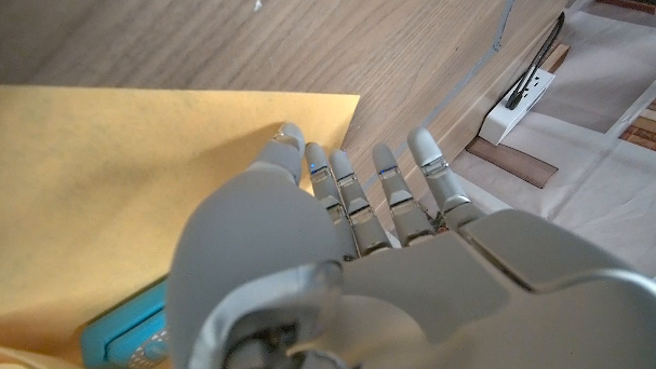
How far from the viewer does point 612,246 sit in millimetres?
370

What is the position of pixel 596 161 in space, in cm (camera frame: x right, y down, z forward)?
(48.8, -3.9, 42.2)

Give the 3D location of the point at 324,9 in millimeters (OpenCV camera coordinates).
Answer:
(-1, -70, 107)

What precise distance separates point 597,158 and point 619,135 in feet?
0.18

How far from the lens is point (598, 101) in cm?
45.9

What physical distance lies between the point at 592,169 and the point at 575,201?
6.5 centimetres

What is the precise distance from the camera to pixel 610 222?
38.1cm

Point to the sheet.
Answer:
(107, 181)

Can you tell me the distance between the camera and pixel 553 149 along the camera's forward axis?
1.506 feet

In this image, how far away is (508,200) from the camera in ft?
1.50

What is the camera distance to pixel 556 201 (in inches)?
16.65

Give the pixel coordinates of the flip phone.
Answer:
[124,335]

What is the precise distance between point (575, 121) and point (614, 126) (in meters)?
0.06

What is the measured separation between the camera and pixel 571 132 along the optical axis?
45.8 centimetres

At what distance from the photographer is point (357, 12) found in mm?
118

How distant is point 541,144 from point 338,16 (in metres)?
0.56
